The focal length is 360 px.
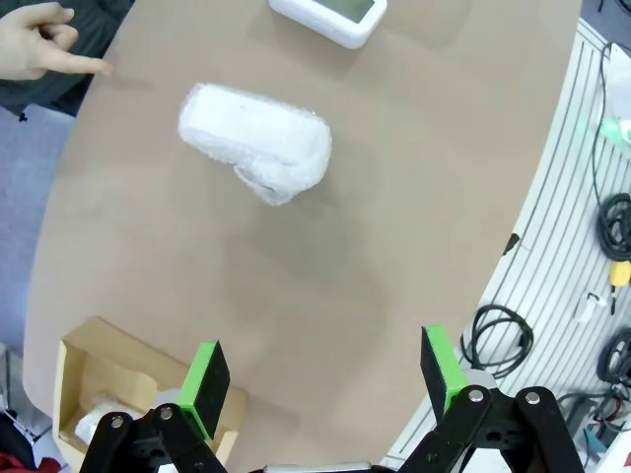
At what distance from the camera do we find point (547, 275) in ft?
1.908

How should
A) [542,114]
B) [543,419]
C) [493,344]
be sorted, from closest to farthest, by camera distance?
[543,419] < [542,114] < [493,344]

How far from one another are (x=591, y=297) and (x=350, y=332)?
51.0 cm

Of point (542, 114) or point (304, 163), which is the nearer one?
point (304, 163)

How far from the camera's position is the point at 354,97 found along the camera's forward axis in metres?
0.398

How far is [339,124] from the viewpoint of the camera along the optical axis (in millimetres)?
402

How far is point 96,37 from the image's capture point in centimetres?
41.9

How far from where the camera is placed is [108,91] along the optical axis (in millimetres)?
382

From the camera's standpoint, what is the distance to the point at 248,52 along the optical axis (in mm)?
385

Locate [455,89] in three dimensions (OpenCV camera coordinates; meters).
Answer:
(0.171, -0.192, 0.400)

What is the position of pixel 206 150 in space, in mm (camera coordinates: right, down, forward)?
(-116, -95, 350)

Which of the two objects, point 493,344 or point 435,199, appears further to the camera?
point 493,344

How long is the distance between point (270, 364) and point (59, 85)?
539 mm

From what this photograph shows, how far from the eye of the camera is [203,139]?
1.070ft

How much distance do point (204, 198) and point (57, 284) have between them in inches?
10.42

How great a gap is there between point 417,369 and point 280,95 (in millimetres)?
391

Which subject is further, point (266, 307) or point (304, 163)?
point (266, 307)

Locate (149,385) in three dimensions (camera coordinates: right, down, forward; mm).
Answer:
(-239, 202, 440)

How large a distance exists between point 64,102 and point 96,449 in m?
0.681

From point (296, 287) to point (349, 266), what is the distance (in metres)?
0.069

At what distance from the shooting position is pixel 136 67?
0.380m

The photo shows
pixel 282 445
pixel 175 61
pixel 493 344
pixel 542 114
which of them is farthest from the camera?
pixel 493 344

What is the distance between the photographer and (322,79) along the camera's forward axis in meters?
0.394
